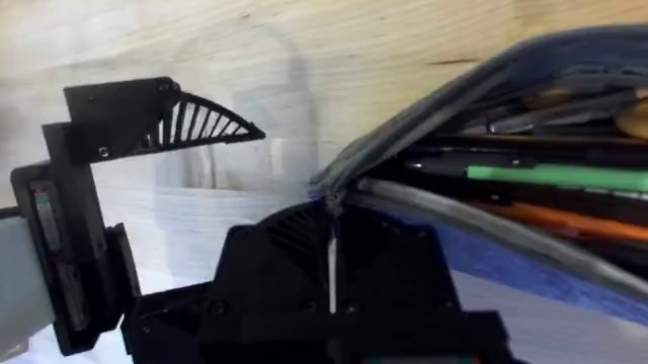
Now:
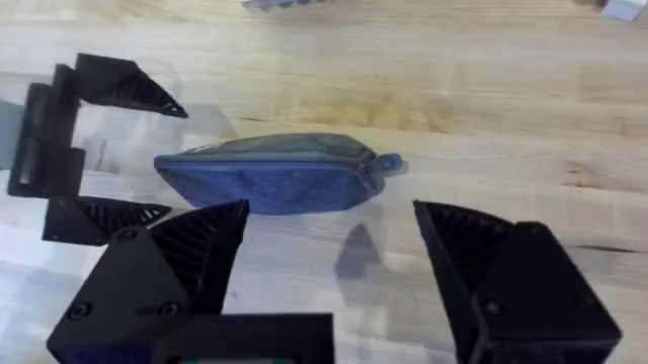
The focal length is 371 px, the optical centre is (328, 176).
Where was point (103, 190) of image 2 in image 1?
[232, 217]
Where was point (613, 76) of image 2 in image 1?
out of view
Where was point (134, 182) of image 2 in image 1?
[269, 203]
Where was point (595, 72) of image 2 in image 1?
out of view
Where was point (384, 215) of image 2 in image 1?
out of view
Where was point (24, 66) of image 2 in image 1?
[85, 48]
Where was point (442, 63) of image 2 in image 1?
out of view
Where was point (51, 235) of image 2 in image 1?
out of view
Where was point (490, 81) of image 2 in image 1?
out of view
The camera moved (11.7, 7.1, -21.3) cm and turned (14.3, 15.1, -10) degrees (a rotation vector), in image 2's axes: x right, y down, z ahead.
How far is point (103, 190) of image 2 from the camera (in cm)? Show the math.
Match in image 1: (232, 217)
Lens distortion: small
Without the rotation = (232, 217) rotated by (-14.3, -15.1, 10) degrees = (91, 296)
Shift in y = 296 - 190 = 106 px
Pixels from centre = 296 - 176 = 120 px
Depth = (focal length * move down - pixels from centre * move ahead) / shift = (371 * 7.1 - 120 * (-21.3)) / 106 = (2634.1 - (-2556)) / 106 = 5190.1 / 106 = 49.0 cm
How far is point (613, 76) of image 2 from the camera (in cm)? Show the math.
Match in image 1: out of view, so can't triangulate
Depth ≈ 38.6 cm
